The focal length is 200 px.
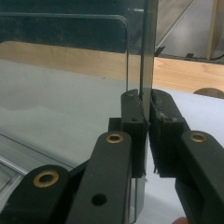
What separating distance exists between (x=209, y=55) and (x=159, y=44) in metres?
0.46

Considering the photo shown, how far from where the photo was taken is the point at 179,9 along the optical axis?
2146 mm

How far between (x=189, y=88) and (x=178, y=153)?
240 mm

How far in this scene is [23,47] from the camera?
6.18 inches

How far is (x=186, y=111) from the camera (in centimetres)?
23.2

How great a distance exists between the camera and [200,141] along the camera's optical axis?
0.07m

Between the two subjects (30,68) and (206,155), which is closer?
(206,155)

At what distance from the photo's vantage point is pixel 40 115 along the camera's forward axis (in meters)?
0.17

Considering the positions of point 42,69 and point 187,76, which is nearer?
point 42,69

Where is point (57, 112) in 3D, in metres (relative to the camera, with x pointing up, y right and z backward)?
(0.000, -0.041, -0.160)

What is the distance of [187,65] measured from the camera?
0.33m

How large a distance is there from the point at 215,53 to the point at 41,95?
5.278ft

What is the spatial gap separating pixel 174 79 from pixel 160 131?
25.3 centimetres

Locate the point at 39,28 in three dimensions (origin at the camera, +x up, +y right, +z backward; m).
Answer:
(0.055, -0.047, -0.138)

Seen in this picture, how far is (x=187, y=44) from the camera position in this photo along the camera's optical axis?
1.63 meters

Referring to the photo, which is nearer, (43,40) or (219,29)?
(43,40)

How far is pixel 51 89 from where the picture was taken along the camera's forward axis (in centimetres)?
15.5

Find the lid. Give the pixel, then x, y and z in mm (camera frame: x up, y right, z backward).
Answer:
(47, 84), at (21, -47, -156)
